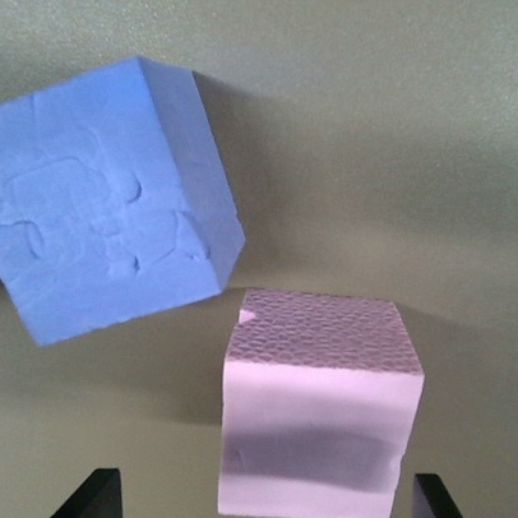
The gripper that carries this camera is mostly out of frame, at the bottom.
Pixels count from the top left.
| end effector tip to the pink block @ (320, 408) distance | 3.9 centimetres. |
